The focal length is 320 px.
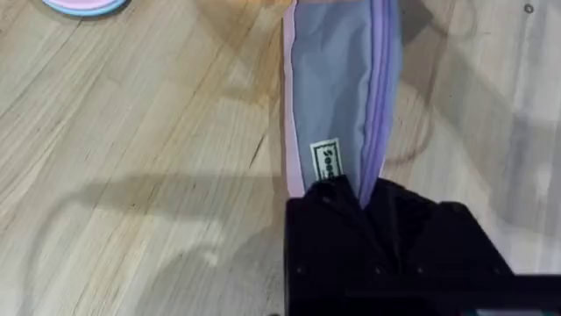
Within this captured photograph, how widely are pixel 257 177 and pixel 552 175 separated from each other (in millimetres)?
301

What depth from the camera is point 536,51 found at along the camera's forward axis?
1.160 feet

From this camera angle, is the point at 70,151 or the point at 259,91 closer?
the point at 70,151

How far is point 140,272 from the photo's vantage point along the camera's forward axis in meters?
0.228

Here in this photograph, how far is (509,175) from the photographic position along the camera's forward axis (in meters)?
0.311

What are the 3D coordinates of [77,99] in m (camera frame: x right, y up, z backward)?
(-0.154, 0.047, -0.244)

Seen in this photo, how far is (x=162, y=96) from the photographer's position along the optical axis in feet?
0.847

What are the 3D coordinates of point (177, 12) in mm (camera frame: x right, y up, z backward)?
(-87, 128, -276)

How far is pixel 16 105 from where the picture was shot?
0.771ft

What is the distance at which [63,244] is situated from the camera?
0.222 meters

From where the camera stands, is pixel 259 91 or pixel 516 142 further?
pixel 516 142

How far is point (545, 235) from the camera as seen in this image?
1.003 ft

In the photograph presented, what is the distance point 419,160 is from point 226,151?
0.176m

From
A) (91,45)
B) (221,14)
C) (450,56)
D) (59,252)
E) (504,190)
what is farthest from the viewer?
(450,56)

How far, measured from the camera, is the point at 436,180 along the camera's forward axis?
0.294 meters

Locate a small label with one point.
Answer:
[326, 161]

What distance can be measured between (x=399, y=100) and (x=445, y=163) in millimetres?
73

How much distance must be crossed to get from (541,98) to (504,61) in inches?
2.20
